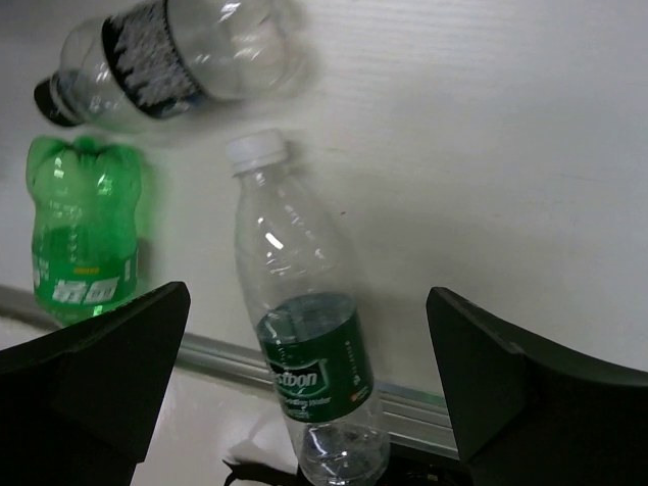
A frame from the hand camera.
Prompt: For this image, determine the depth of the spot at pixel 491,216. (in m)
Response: Roughly 0.237 m from the viewpoint.

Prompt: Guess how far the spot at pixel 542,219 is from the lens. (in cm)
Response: Its depth is about 23.1 cm.

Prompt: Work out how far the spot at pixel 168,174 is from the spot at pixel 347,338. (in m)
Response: Around 0.162 m.

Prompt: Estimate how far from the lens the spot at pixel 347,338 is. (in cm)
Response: It's roughly 23.1 cm from the lens.

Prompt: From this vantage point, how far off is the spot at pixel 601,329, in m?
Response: I'd say 0.244 m.

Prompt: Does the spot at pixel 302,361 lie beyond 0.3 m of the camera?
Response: No.

